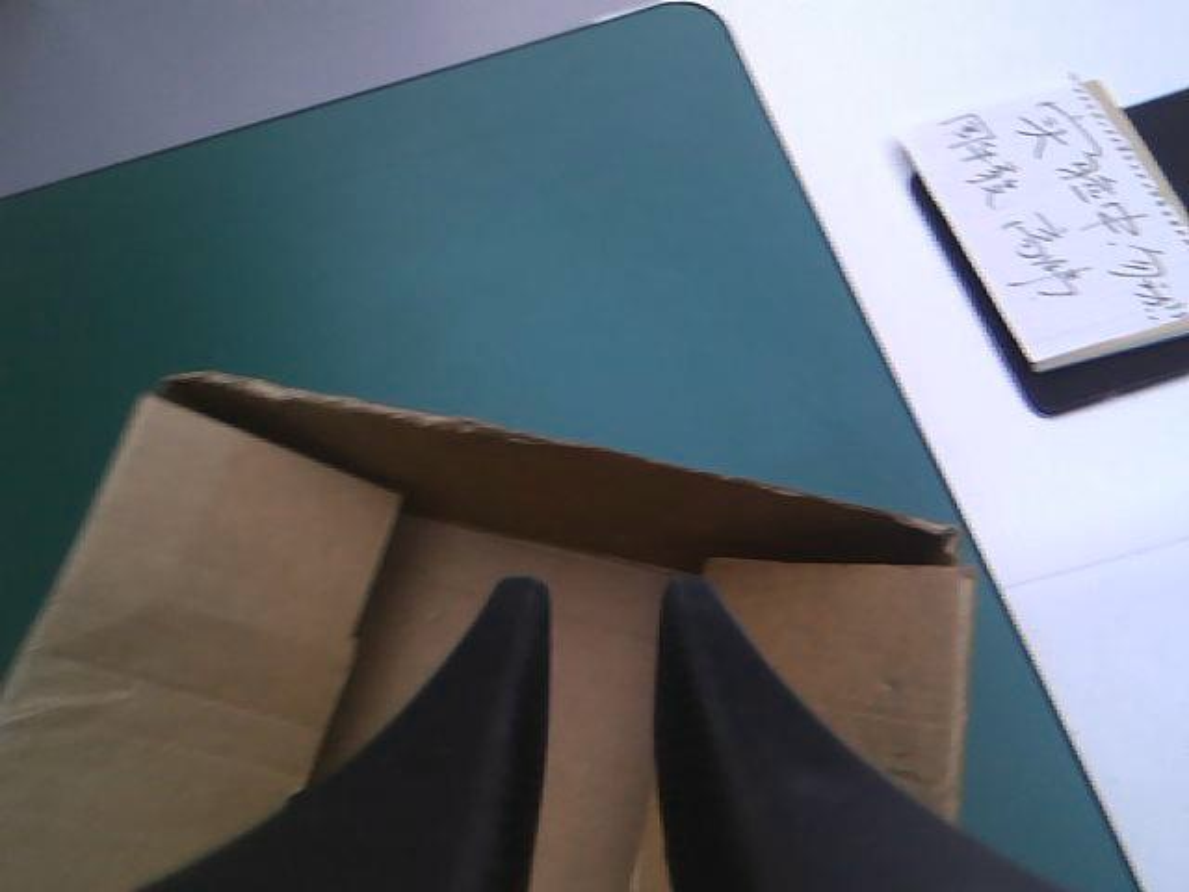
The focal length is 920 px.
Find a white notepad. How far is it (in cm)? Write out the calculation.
Location: (1050, 196)
Edges: (977, 276), (1157, 167)
Size in pixels = √((1157 - 977)² + (276 - 167)²) = 210 px
Real size ≈ 10.5 cm
Distance from the camera = focal length · real size / size in pixels = 920 · 10.5 / 210 = 46.0 cm
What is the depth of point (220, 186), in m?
0.530
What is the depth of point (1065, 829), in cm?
33.9
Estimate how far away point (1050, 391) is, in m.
0.414
